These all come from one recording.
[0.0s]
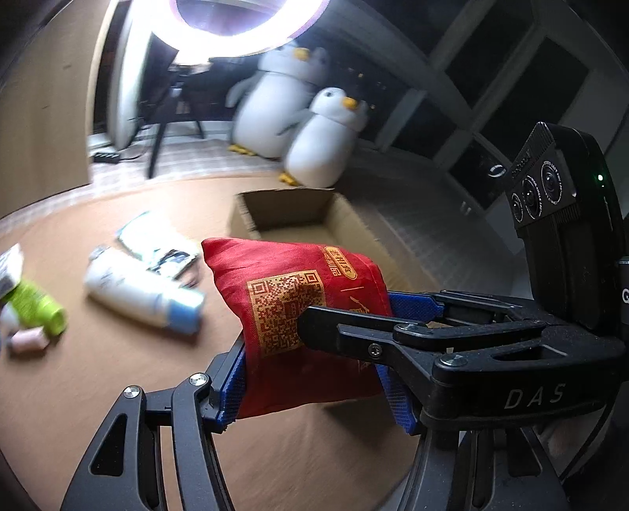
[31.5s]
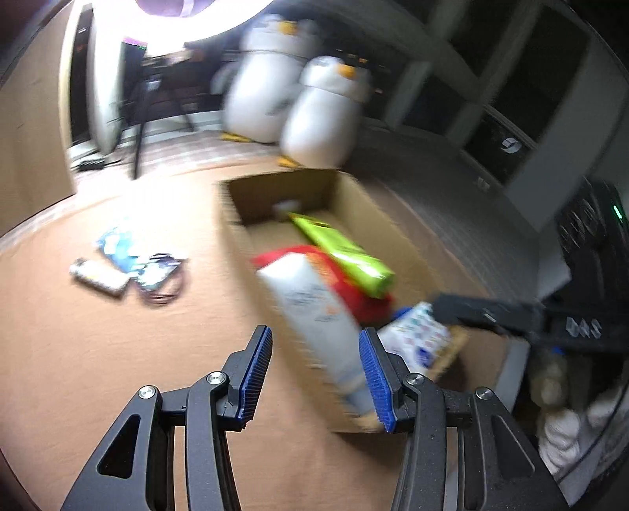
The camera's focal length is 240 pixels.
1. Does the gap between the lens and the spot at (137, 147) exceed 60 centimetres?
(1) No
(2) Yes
(1) No
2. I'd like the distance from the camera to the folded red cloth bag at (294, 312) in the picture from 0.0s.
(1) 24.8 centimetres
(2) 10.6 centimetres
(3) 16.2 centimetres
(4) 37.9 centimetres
(2) 10.6 centimetres
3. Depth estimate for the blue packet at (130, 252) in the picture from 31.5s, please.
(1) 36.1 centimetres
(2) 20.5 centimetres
(2) 20.5 centimetres
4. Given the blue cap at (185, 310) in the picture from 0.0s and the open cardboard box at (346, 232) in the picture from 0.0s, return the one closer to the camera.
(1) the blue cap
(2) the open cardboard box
(1) the blue cap
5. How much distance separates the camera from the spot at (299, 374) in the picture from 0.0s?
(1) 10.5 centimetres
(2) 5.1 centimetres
(1) 10.5 centimetres
